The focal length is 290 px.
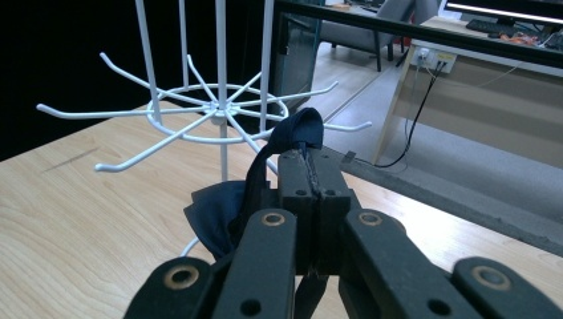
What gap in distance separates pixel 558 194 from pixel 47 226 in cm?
218.1

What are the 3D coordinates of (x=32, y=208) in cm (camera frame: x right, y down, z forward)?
(-32.8, 6.4, 37.8)

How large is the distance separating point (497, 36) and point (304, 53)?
97.2 cm

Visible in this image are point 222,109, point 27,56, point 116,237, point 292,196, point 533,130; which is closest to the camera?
point 292,196

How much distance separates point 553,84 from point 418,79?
460mm

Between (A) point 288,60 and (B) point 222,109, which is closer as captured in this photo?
(B) point 222,109

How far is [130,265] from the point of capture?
12.76 inches

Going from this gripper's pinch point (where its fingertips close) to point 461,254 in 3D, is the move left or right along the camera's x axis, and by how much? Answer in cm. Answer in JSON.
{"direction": "right", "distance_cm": 22.8}

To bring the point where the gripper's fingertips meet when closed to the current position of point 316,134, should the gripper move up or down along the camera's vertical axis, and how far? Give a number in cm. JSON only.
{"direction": "up", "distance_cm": 1.8}

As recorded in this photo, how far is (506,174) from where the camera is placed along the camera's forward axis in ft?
5.525

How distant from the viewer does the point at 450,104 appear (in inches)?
50.45

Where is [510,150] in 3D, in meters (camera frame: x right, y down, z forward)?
(1.015, -0.037, 1.265)

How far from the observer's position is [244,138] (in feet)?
0.582

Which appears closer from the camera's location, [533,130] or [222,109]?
[222,109]

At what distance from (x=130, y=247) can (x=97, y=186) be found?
134mm

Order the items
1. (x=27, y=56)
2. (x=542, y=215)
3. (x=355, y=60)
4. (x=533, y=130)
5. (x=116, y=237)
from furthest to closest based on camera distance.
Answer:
(x=355, y=60)
(x=542, y=215)
(x=533, y=130)
(x=27, y=56)
(x=116, y=237)

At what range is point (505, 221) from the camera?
1.371m

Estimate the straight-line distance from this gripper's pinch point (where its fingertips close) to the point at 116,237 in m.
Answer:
0.332

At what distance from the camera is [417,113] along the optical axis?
1.372 meters

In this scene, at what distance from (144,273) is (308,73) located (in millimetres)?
1879

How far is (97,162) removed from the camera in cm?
46.2

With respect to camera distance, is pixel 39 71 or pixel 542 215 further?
pixel 542 215

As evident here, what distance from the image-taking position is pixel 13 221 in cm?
35.9

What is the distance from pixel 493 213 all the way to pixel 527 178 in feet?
1.623

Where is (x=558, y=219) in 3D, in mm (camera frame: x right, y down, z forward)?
(1363, 299, 1411)

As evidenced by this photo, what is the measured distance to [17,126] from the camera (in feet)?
2.716

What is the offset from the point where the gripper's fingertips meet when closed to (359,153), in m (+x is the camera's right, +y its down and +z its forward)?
(0.456, -0.040, 1.604)
